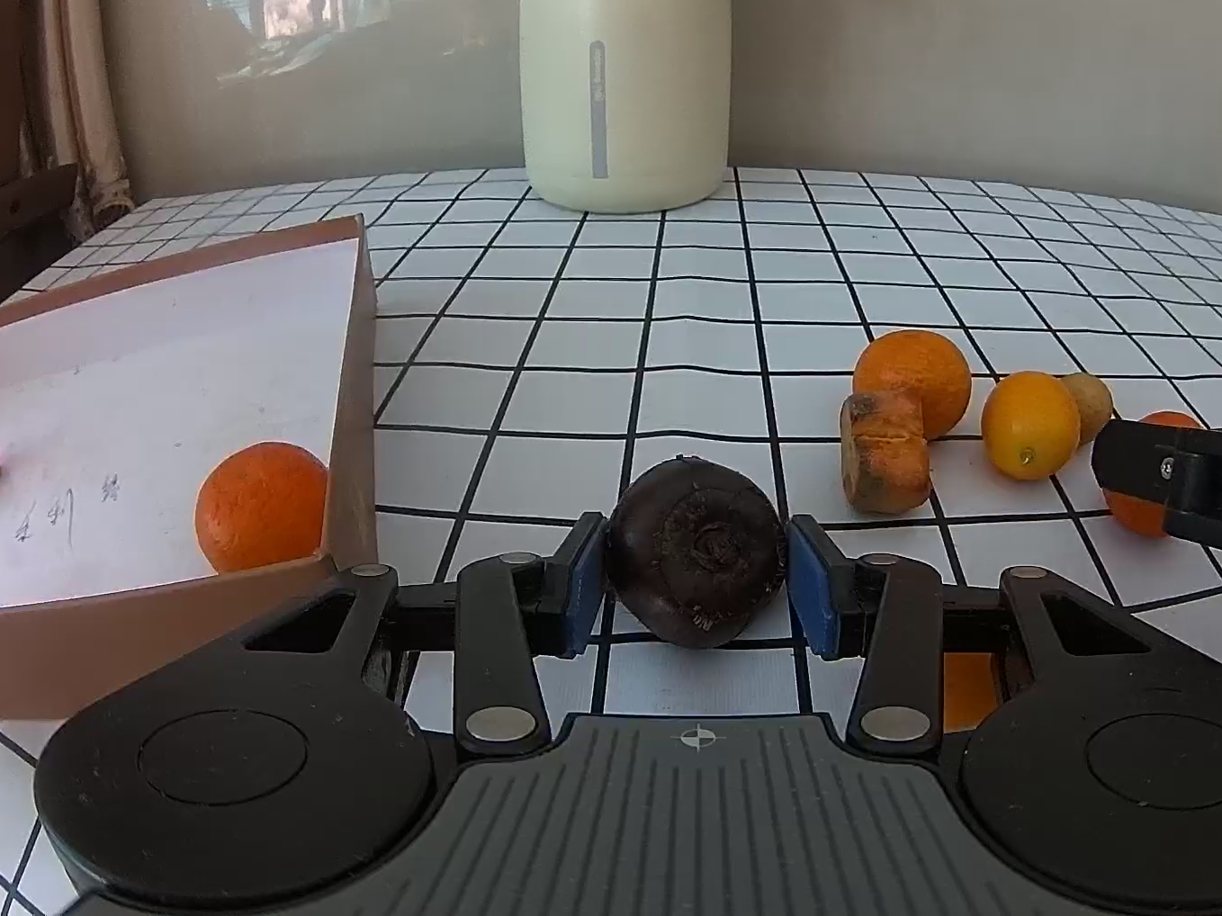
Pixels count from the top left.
Let's figure out how wide the dark purple-brown round fruit seen at (696, 561) is. In mm, please. Roughly is fine.

39

Let me know the depth of the cream thermos jug seen at (625, 17). In mm, please. Roughly is fine.

333

